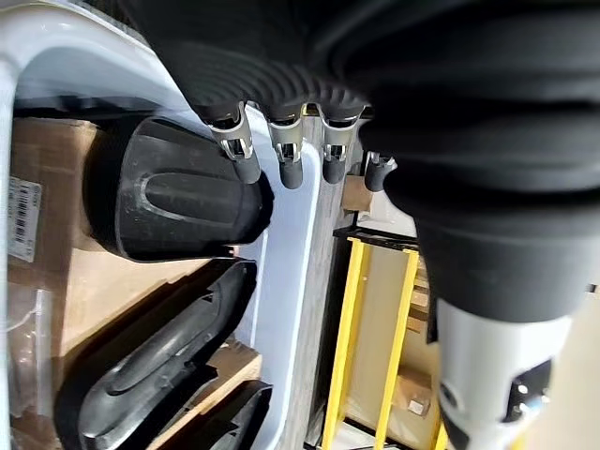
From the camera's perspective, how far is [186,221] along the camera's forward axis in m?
0.342

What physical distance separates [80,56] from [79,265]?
145 mm

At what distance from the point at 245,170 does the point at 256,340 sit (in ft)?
1.365

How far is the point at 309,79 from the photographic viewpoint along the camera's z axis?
3.11 inches

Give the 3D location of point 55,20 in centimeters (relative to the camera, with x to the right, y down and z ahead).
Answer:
(-12.8, -11.3, 14.8)

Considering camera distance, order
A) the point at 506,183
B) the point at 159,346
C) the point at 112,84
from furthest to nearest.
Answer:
the point at 159,346 → the point at 112,84 → the point at 506,183

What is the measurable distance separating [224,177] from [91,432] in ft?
0.967

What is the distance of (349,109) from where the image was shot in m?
0.118

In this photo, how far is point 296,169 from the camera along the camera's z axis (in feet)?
0.598

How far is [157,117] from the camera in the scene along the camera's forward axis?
0.909ft

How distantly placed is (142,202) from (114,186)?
71mm

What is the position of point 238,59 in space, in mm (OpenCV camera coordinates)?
(-17, -47, 76)

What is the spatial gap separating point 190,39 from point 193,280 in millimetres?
329

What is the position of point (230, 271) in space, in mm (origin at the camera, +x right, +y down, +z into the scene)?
(-105, 41, 406)

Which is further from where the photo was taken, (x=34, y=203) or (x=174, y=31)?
(x=34, y=203)

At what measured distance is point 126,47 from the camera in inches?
7.42

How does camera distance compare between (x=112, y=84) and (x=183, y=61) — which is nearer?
(x=183, y=61)

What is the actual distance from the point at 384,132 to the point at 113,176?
21.4 cm

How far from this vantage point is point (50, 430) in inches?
9.17

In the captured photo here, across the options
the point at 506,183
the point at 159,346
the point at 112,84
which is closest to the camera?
the point at 506,183

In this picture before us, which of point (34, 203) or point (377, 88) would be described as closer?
point (377, 88)

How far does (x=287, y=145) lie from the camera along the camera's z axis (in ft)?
0.517

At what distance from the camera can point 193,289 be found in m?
0.350
